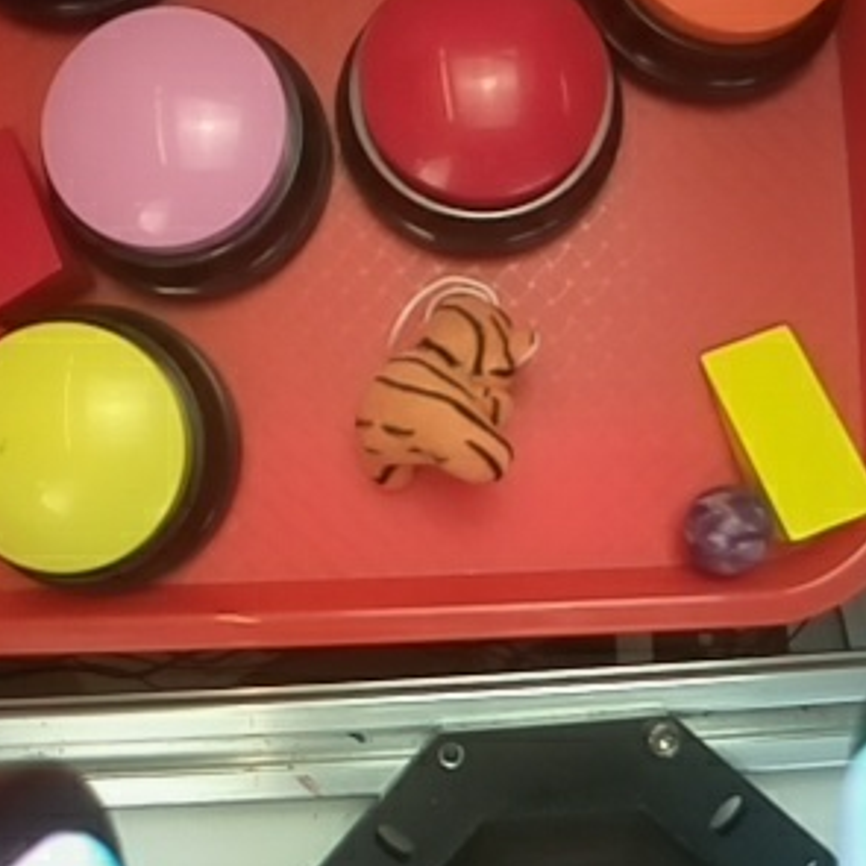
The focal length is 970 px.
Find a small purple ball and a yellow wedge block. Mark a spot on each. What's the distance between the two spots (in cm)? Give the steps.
Small purple ball: pixel (732, 529), depth ~ 28.0 cm
Yellow wedge block: pixel (791, 433), depth ~ 29.0 cm
Gap across the image ~ 3.5 cm
Depth gap = 29.0 - 28.0 = 1.0 cm
Total distance = sqrt(gap across the image**2 + depth gap**2) = sqrt(3.5**2 + 1.0**2) = 3.6 cm
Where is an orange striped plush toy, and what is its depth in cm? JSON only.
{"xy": [444, 409], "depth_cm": 25.7}
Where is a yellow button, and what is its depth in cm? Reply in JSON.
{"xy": [66, 444], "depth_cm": 25.7}
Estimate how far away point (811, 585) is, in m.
0.287
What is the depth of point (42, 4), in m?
0.291
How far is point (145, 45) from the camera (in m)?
0.267
